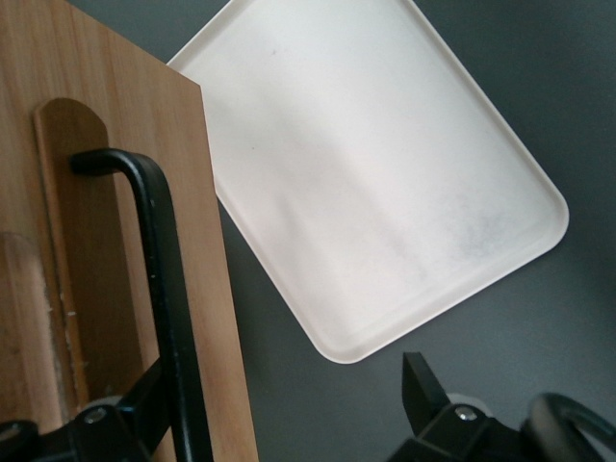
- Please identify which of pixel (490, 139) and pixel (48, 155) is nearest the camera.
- Pixel (48, 155)
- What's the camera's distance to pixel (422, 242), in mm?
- Around 359 millimeters
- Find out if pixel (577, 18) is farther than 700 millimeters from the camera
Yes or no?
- No
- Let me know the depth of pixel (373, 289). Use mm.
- Around 376 millimeters
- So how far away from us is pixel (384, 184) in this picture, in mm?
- Around 365 millimeters
